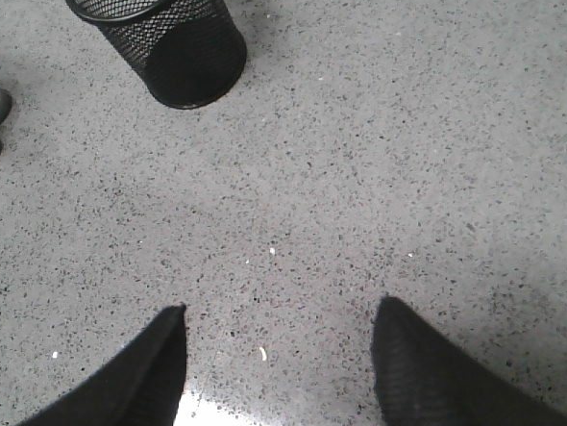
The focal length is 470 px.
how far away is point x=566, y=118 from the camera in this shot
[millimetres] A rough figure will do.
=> Roughly 284 millimeters
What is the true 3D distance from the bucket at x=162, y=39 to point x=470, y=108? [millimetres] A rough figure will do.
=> Roughly 197 millimeters
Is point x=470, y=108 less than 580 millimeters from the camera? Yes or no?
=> Yes
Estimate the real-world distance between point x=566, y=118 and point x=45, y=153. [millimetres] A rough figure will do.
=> Roughly 364 millimeters
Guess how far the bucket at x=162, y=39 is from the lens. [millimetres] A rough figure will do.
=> Roughly 288 millimeters
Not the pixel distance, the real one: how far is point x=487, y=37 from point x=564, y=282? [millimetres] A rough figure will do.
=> Roughly 166 millimeters
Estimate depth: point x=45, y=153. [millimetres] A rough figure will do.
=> Roughly 368 millimeters
